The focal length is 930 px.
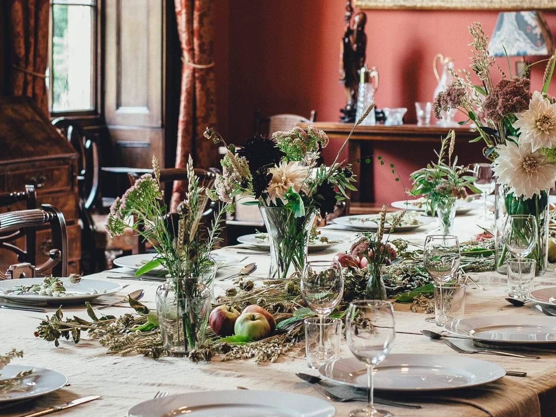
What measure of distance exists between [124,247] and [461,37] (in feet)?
8.81

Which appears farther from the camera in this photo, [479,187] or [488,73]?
[479,187]

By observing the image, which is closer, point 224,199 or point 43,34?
point 224,199

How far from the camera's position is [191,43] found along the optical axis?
6357 millimetres

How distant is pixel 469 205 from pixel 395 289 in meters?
1.66

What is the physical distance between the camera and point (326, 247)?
8.85 feet

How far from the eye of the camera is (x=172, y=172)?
3.56m

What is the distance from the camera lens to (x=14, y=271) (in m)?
2.50

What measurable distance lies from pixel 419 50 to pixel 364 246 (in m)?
4.50

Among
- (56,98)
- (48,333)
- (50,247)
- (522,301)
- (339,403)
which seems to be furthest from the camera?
(56,98)

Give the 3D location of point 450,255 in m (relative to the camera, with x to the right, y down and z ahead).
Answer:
(0.36, 0.10, 1.93)

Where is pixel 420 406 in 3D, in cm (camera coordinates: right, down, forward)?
(20, 28, 131)

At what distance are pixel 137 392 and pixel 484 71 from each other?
1329 mm

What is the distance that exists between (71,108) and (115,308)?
441 centimetres

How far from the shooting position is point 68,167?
4.78 meters

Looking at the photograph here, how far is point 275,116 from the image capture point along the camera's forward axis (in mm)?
6656

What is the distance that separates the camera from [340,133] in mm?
6047

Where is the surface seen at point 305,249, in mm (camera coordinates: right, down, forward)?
(62, 92, 2087)

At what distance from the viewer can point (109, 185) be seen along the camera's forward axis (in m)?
6.32

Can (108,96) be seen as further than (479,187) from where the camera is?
Yes

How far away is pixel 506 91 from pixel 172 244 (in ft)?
3.29

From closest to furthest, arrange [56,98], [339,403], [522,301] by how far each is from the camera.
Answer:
[339,403] → [522,301] → [56,98]

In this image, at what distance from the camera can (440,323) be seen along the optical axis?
1.86m
